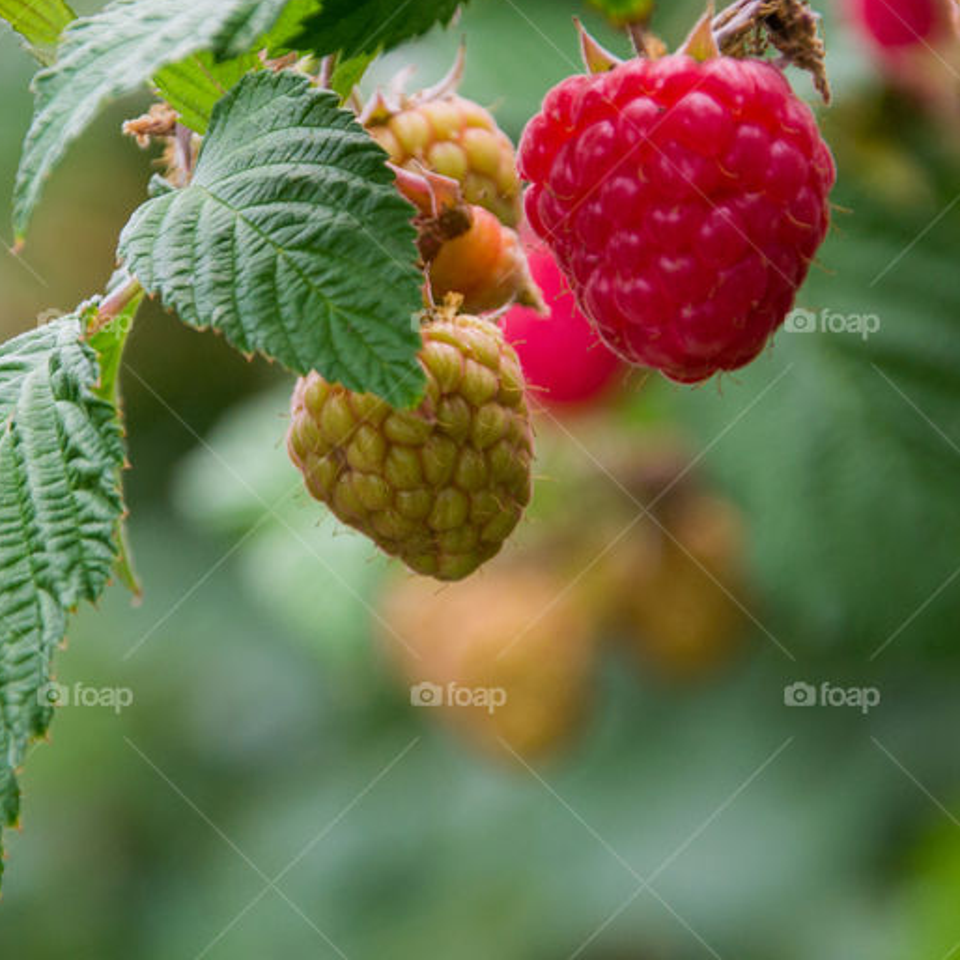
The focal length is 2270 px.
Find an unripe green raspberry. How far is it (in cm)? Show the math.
Location: (424, 452)
Edges: (324, 503), (525, 402)
Size in pixels = √((525 - 324)² + (503 - 402)²) = 225 px
Physical size ≈ 1.5 cm
Distance from the camera = focal length × physical size / size in pixels = 2270 × 1.5 / 225 = 15.1 cm
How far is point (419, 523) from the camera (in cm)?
15.0
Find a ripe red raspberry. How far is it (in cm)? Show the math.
Location: (678, 204)
Edges: (630, 62), (734, 365)
Size in pixels = √((734 - 630)² + (365 - 62)²) = 320 px
Physical size ≈ 2.1 cm
Distance from the camera = focal length × physical size / size in pixels = 2270 × 2.1 / 320 = 14.9 cm
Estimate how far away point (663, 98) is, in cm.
14.7
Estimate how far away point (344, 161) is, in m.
0.133
